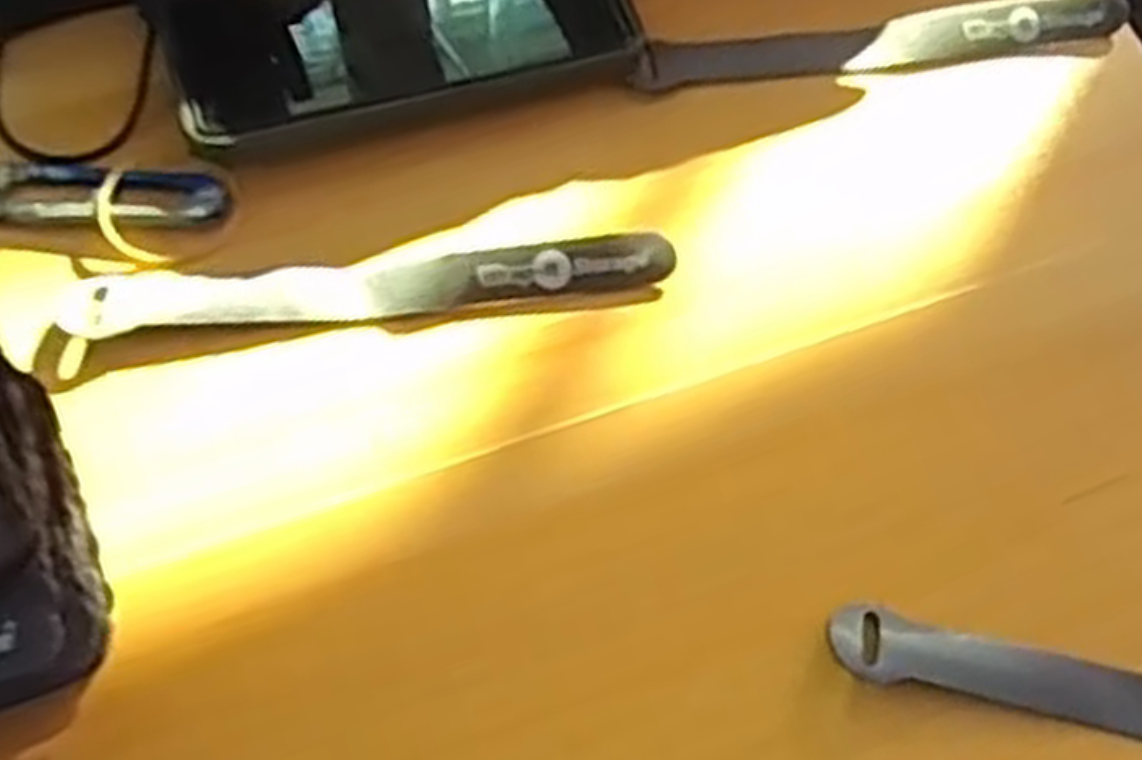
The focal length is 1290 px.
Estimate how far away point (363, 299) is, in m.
0.424
